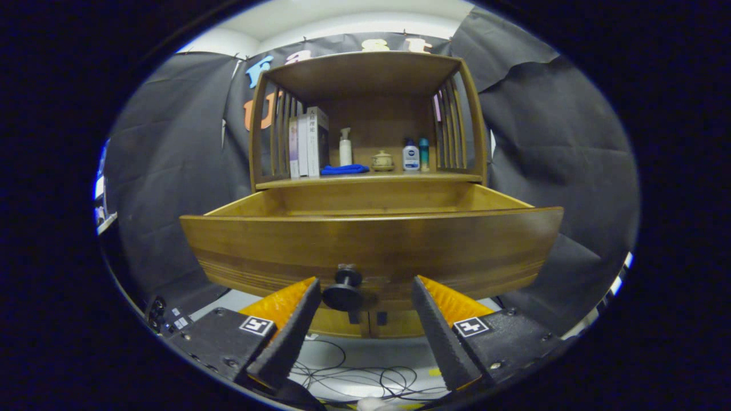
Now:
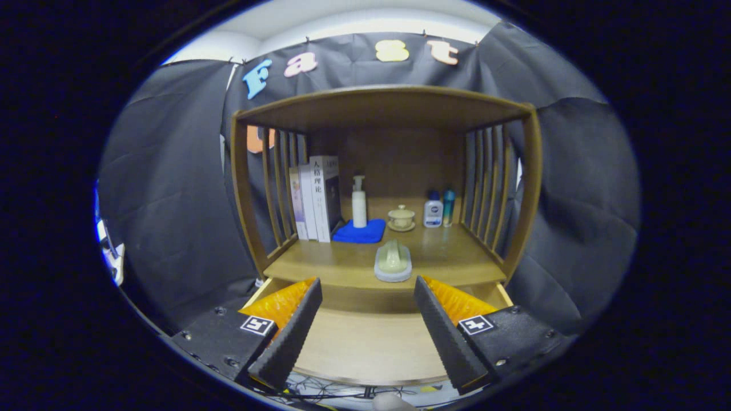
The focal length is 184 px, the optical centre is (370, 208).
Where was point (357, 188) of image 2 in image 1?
[344, 138]
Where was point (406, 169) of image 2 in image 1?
[385, 124]
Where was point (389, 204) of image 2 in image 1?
[372, 152]
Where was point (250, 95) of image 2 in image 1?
[252, 84]
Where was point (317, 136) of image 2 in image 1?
[312, 103]
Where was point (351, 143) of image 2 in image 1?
[339, 107]
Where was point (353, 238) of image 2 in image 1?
[340, 170]
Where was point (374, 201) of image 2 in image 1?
[359, 150]
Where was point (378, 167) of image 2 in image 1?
[361, 123]
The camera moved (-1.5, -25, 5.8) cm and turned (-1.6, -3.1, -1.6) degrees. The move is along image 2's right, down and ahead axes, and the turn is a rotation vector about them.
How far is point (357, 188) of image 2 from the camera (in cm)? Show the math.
Same point in image 1: (344, 138)
Lens distortion: too large to triangulate
Depth by eye ≈ 58.7 cm
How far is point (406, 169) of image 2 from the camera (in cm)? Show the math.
Same point in image 1: (385, 124)
Lens distortion: too large to triangulate
Depth by eye ≈ 58.1 cm
